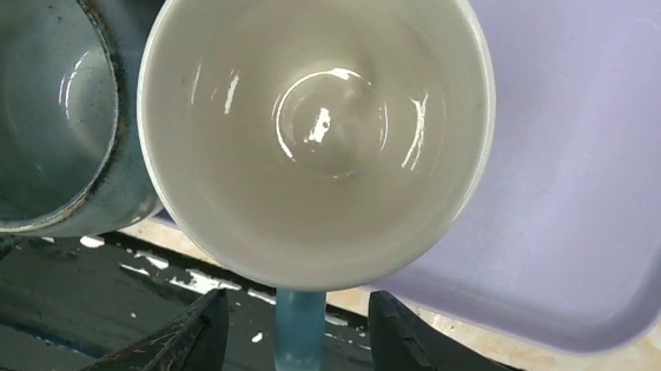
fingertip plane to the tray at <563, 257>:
47 mm.
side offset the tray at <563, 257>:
118 mm right.
